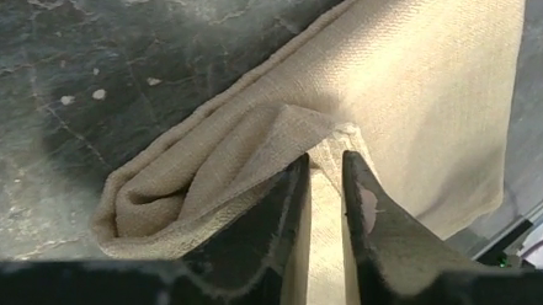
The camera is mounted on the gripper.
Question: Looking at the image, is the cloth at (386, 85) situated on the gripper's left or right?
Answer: Right

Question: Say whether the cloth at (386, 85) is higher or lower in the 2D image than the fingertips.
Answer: Higher

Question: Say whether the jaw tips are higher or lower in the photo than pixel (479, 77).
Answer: Lower

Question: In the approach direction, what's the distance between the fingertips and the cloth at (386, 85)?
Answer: Around 41 millimetres

